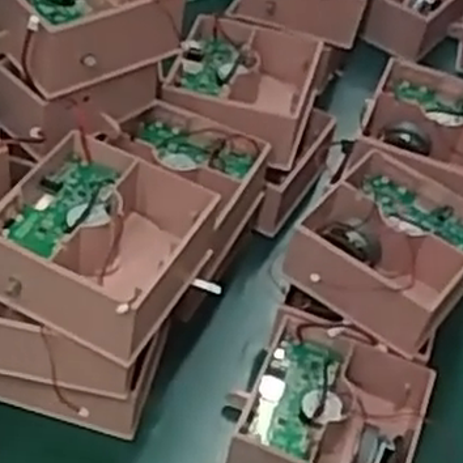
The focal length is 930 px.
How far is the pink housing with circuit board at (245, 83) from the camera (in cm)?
70.8
